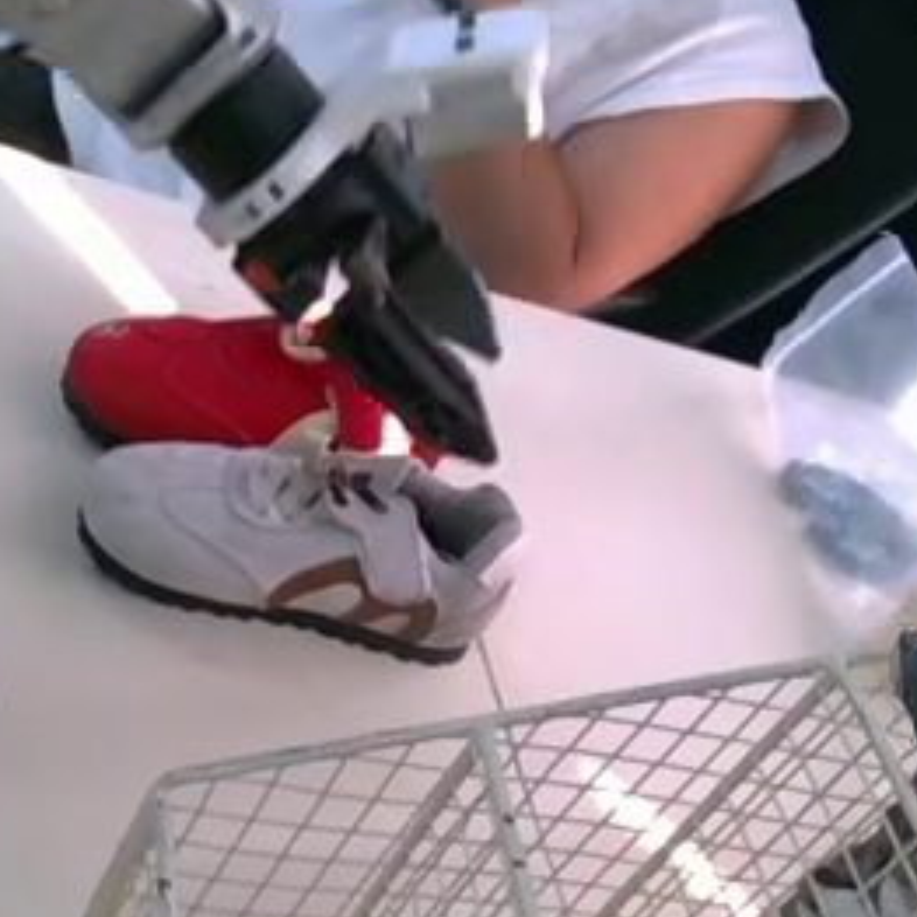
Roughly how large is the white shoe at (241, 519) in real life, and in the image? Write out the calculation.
True size ~ 15.4 cm
Opposite edges: (95, 485), (507, 583)
Size in the image = sqrt((507 - 95)**2 + (583 - 485)**2) = 423 px
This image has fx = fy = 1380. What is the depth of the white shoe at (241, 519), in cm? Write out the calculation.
Depth = focal length * true size / size in the image = 1380 * 15.4 / 423 = 50.2 cm
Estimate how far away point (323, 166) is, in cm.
40.6
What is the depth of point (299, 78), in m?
0.407
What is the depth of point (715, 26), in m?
0.982
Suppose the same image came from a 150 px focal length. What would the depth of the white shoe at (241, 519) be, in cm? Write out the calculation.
Depth = focal length * true size / size in the image = 150 * 15.4 / 423 = 5.5 cm
